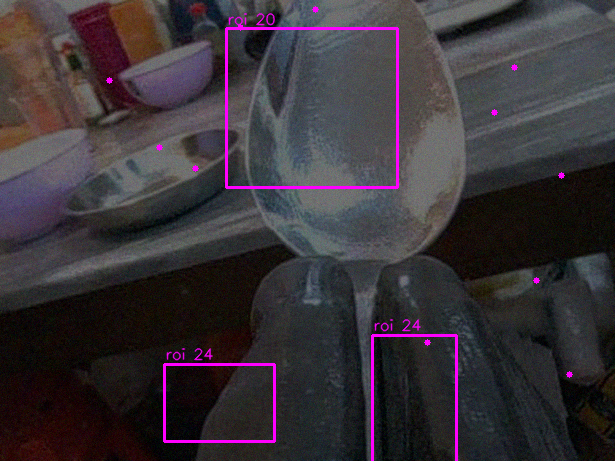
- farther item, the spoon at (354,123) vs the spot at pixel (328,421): the spoon at (354,123)
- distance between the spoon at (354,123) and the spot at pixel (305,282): 3.8 cm
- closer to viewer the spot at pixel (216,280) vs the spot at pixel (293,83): the spot at pixel (293,83)
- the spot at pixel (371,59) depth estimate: 12.1 cm
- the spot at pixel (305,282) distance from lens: 9.5 cm
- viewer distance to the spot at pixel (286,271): 10.5 cm
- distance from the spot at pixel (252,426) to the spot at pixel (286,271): 4.6 cm
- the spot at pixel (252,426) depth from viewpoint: 6.0 cm
